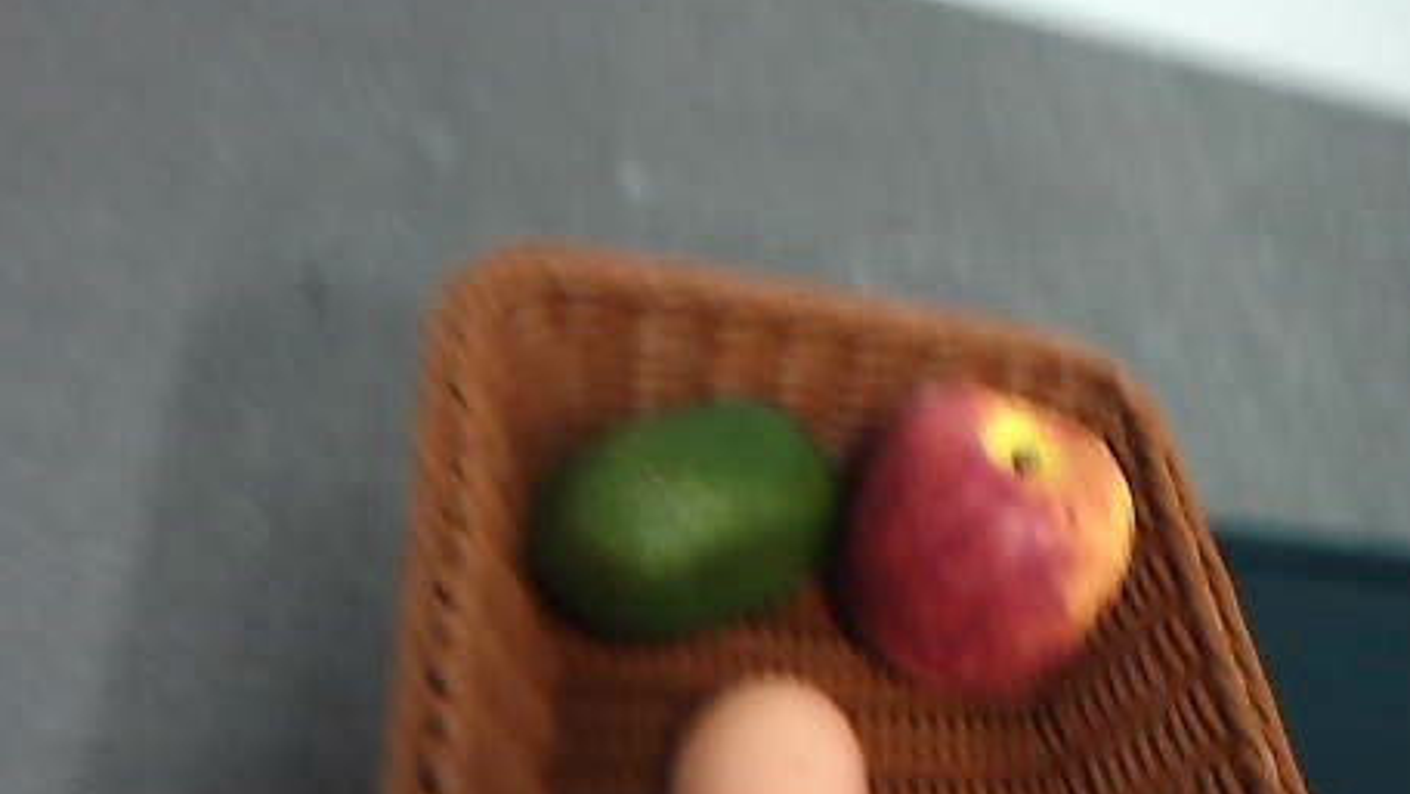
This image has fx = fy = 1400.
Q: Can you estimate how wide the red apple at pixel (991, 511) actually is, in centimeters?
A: ~6.8 cm
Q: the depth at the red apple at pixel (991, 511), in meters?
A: ~0.325 m
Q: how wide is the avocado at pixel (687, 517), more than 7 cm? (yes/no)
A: no
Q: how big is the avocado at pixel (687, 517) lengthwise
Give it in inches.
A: ~2.9 in
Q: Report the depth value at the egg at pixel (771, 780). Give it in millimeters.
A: ~294 mm
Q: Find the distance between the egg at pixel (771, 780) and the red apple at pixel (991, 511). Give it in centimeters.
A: ~8.2 cm
